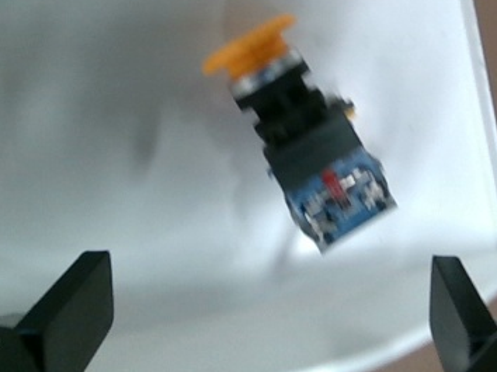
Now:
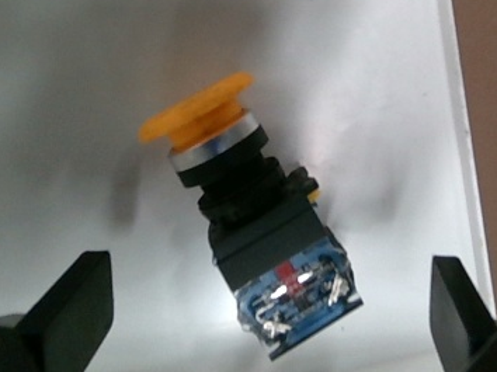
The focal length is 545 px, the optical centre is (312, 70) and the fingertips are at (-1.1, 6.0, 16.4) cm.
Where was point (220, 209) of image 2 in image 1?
[272, 128]
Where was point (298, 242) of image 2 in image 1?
[339, 152]
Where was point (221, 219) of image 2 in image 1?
[273, 136]
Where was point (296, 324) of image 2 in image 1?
[342, 225]
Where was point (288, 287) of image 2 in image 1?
[332, 190]
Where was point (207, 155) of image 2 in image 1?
[259, 84]
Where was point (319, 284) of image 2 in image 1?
[358, 188]
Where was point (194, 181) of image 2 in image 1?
[249, 107]
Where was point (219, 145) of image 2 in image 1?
[269, 75]
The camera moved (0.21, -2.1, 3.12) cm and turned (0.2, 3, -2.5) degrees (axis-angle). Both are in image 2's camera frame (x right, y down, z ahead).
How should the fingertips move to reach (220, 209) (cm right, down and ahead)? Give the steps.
Match in image 1: (272, 128)
Lens distortion: small
Corrected for the turn = (272, 128) rotated by (-0.2, -3, 2.5) degrees = (241, 128)
Disparity in y = 128 − 209 = -81 px
Pixels from centre = 128 − 70 = 58 px
Depth = (focal length × move down − pixels from centre × move ahead) / disparity = (545 × (-2.1) − 58 × 3.12) / (-81) = (-1144.5 − 180.96) / (-81) = -1325.46 / (-81) = 16.4 cm
Right of the camera = (x − centre x) × depth / focal length = (220 − 312) × 16.4 / 545 = -2.8 cm
Down from the camera = (y − centre y) × depth / focal length = (209 − 70) × 16.4 / 545 = 4.2 cm
Offset = (right, down, depth) − fingertips = (-2.8, 4.2, 16.4) − (-1.1, 6.0, 16.4) = (-1.7, -1.8, 0.0) cm
Would the fingertips close on that exact spot? no
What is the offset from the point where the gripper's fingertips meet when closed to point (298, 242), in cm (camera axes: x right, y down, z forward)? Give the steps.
Match in image 1: (339, 152)
Lens distortion: small
Corrected for the turn = (339, 152) rotated by (-0.2, -3, 2.5) degrees = (307, 154)
Disparity in y = 154 − 242 = -88 px
Pixels from centre = 154 − 70 = 84 px
Depth = (focal length × move down − pixels from centre × move ahead) / disparity = (545 × (-2.1) − 84 × 3.12) / (-88) = (-1144.5 − 262.08) / (-88) = -1406.58 / (-88) = 16.0 cm
Right of the camera = (x − centre x) × depth / focal length = (298 − 312) × 16.0 / 545 = -0.4 cm
Down from the camera = (y − centre y) × depth / focal length = (242 − 70) × 16.0 / 545 = 5.0 cm
Offset = (right, down, depth) − fingertips = (-0.4, 5.0, 16.0) − (-1.1, 6.0, 16.4) = (0.7, -1.0, -0.4) cm
Would the fingertips close on that exact spot? yes
